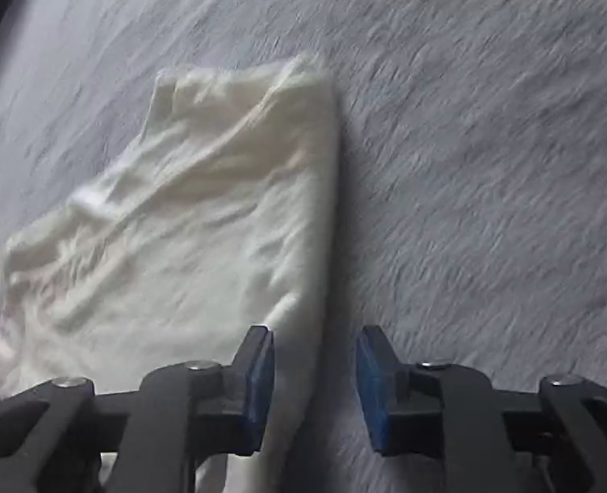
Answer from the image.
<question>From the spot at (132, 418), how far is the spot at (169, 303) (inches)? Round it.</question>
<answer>6in</answer>
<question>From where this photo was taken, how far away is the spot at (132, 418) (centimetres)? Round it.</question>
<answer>8cm</answer>
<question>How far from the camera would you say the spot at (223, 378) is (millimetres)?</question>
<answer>102mm</answer>
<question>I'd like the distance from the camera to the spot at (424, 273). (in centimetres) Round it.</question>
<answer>15cm</answer>
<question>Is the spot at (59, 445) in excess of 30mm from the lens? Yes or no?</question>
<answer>Yes</answer>
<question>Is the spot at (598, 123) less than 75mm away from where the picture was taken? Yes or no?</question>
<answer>No</answer>
